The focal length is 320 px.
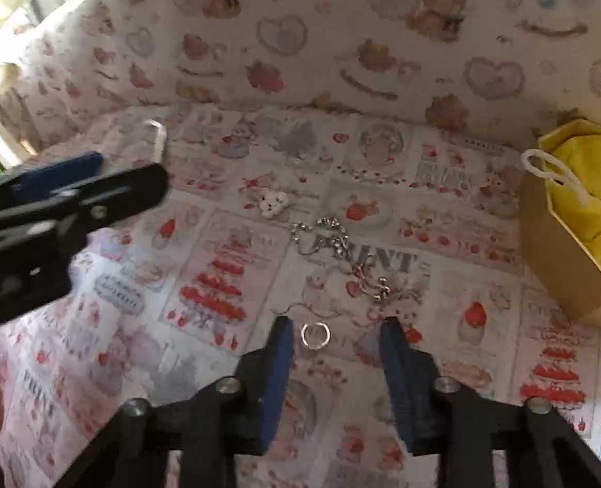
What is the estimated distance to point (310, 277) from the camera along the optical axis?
0.154m

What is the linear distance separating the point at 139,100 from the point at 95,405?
27.6cm

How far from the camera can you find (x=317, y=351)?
0.443ft

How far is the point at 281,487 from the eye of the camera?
105 mm

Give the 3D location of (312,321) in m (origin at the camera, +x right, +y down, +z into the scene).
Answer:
(0.005, 0.035, 0.142)

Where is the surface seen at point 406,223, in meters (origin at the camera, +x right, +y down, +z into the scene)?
(0.055, -0.011, 0.158)

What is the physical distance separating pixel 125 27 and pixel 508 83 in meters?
0.286

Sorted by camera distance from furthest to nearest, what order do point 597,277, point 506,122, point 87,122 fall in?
point 87,122
point 506,122
point 597,277

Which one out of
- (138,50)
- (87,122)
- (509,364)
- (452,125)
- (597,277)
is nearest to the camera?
(597,277)

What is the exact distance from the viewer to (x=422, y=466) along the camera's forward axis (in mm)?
99

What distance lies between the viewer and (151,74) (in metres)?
0.233

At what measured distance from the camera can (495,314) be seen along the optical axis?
0.124 m

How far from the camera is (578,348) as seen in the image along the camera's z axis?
10.4cm

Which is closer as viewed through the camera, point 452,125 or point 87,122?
point 452,125

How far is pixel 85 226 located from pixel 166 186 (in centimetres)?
4.1

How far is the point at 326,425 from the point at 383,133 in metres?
0.172

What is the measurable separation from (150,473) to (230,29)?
0.231 meters

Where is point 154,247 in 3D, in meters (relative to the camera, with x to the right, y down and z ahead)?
(-0.089, 0.002, 0.178)

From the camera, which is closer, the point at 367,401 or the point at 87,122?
the point at 367,401

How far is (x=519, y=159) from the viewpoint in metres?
0.165

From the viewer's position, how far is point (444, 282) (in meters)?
0.138

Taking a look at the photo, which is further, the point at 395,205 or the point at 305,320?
the point at 395,205

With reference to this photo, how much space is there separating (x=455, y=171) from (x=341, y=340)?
118 mm
